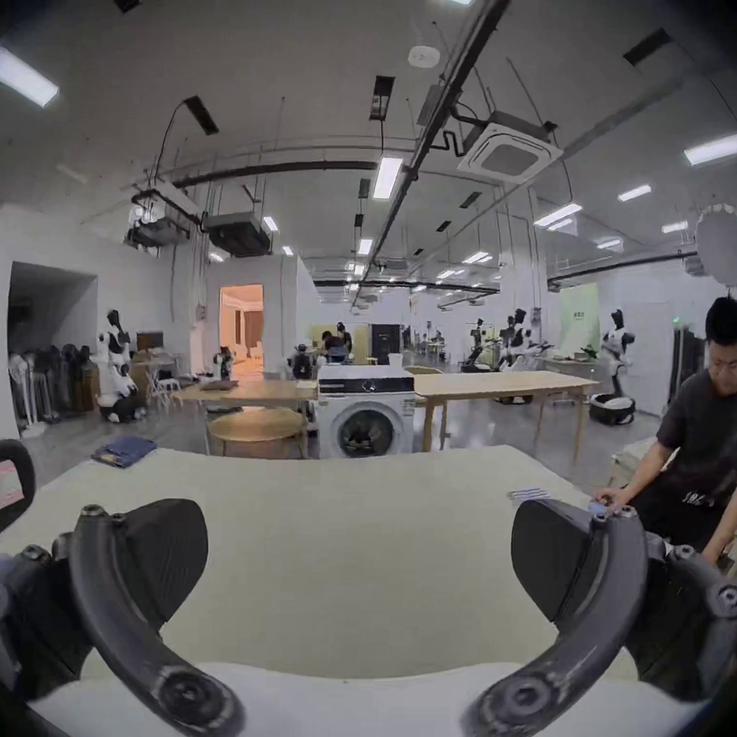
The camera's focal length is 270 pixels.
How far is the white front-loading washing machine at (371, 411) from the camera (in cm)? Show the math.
Physical span ≈ 58.2 cm
Opposite edges: (317, 410), (413, 413)
Apparent span = sqrt((413 - 317)^2 + (413 - 410)^2) = 96 px
Distance from the camera = focal length * physical span / apparent span = 270 * 58.2 / 96 = 163.7 cm
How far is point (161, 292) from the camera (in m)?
5.047
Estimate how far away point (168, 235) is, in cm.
440.7
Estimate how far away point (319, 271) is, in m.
8.047
